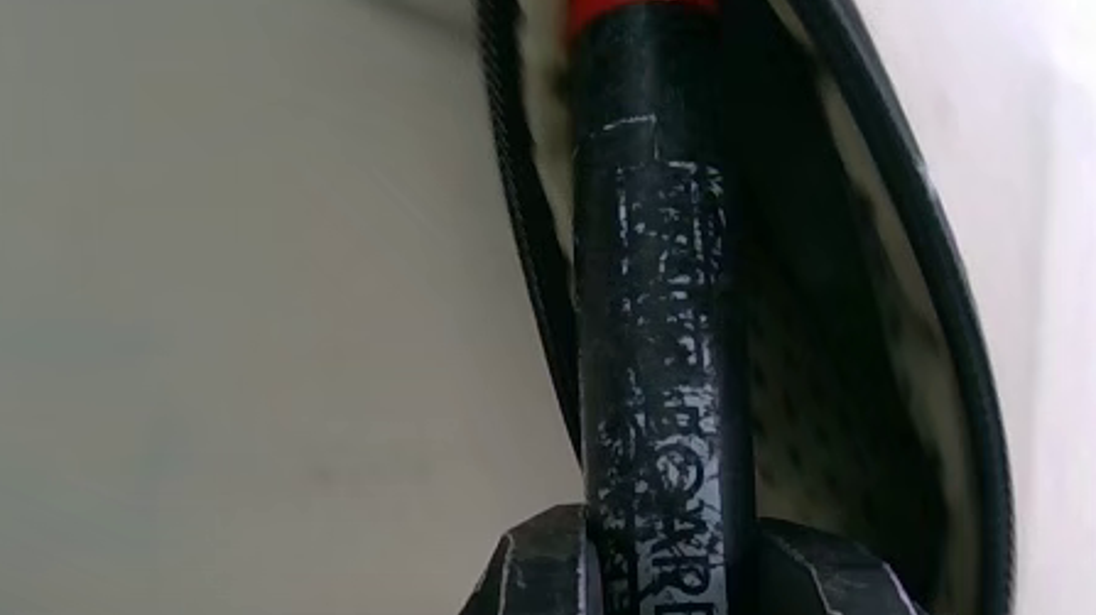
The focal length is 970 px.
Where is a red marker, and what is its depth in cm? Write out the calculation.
Pixel: (650, 412)
Opposite edges: (580, 401), (749, 392)
Size in pixels = √((749 - 580)² + (401 - 392)²) = 169 px
Real size ≈ 1.7 cm
Distance from the camera = focal length · real size / size in pixels = 970 · 1.7 / 169 = 9.8 cm
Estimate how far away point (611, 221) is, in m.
0.10
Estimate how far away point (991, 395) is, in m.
0.11
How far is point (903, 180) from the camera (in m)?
0.10
